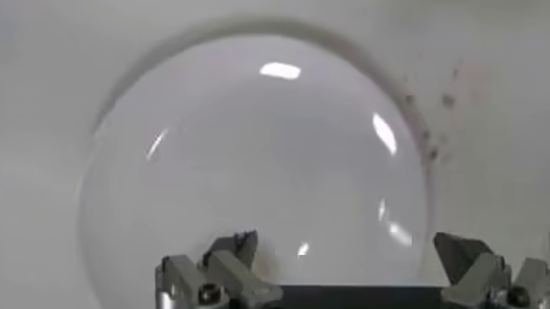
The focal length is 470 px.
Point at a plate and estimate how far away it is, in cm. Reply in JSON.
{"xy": [251, 182], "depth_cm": 45.7}
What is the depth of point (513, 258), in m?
0.515
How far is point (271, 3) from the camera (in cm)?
46.6
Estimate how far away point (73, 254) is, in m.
0.432
